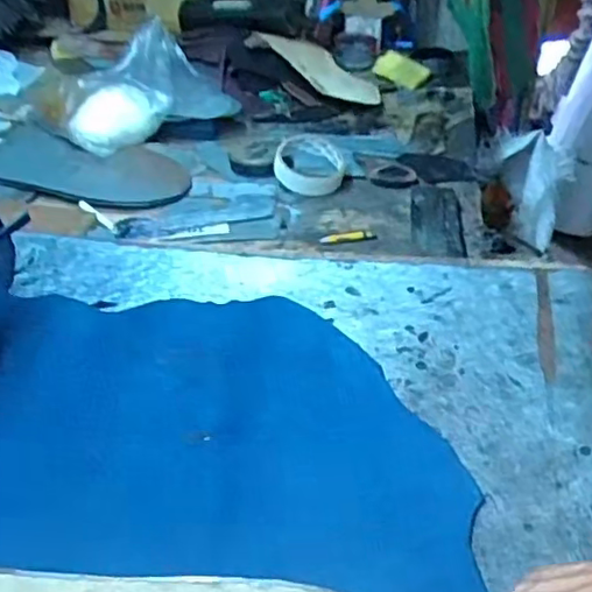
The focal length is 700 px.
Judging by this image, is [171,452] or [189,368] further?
[189,368]

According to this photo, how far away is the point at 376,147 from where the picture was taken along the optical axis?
971mm

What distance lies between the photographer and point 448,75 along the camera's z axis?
1171mm

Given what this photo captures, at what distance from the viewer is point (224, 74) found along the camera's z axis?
1081mm

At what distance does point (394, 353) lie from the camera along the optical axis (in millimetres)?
581

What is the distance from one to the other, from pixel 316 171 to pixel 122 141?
0.993ft

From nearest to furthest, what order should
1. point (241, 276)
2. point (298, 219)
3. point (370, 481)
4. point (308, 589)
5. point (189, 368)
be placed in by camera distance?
point (308, 589) < point (370, 481) < point (189, 368) < point (241, 276) < point (298, 219)

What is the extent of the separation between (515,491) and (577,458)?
0.052 metres

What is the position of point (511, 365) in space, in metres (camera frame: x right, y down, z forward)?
(0.171, 0.055, 0.556)

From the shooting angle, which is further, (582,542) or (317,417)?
(317,417)

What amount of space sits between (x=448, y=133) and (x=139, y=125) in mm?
439

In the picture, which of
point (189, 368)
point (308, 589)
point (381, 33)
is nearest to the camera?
point (308, 589)

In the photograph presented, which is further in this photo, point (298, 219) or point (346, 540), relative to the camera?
point (298, 219)

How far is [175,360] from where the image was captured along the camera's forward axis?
1.879 feet

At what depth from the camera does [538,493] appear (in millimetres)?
469

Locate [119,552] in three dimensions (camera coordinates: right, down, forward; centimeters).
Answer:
(-11.1, 16.1, 44.3)

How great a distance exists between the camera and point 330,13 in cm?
118.7

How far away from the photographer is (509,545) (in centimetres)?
44.0

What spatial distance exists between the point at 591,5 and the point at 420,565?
254.8cm

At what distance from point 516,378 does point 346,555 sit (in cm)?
20.0

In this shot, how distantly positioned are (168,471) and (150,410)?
0.194ft

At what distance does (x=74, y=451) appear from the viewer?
1.683ft

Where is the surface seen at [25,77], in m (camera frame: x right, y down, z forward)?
(-0.429, -0.346, 1.110)
